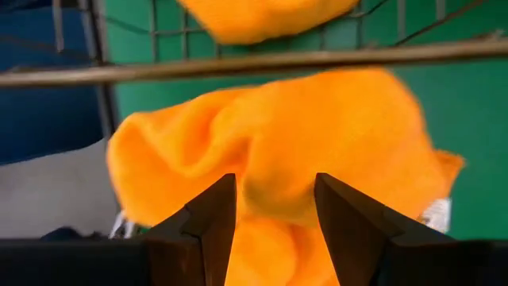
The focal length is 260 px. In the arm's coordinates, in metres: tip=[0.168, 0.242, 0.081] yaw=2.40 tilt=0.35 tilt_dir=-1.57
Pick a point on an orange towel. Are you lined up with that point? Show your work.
Orange towel: pixel (240, 21)
Where the gripper would land: (279, 185)
Offset right in the picture ~ -0.030 m
Offset up in the picture ~ 0.086 m
Picture right, in the arm's axes = (cos(yaw), sin(yaw)) = (cos(2.40), sin(2.40)) = (-0.737, 0.675)
Picture up, in the arm's axes = (-sin(yaw), cos(yaw)) = (-0.675, -0.737)
Move = offset right * picture right + offset up * picture up = -0.030 * (-0.737, 0.675) + 0.086 * (-0.675, -0.737) = (-0.036, -0.084) m
New position = tip + move = (0.168, 0.242) + (-0.036, -0.084) = (0.132, 0.158) m
Length of the move = sqrt((-0.036)**2 + (-0.084)**2) = 0.091 m
Lined up (within 0.02 m)? 0.091 >= 0.02, so no
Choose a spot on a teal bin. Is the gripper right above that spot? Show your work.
Teal bin: pixel (459, 90)
Where the gripper would land: (279, 185)
Offset right in the picture ~ 0.107 m
Offset up in the picture ~ 0.048 m
Picture right, in the arm's axes = (cos(yaw), sin(yaw)) = (cos(2.40), sin(2.40)) = (-0.737, 0.675)
Picture up, in the arm's axes = (-sin(yaw), cos(yaw)) = (-0.675, -0.737)
Move = offset right * picture right + offset up * picture up = 0.107 * (-0.737, 0.675) + 0.048 * (-0.675, -0.737) = (-0.111, 0.037) m
New position = tip + move = (0.168, 0.242) + (-0.111, 0.037) = (0.057, 0.279) m
Length of the move = sqrt((-0.111)**2 + 0.037**2) = 0.117 m
Lined up (within 0.02 m)? 0.117 >= 0.02, so no
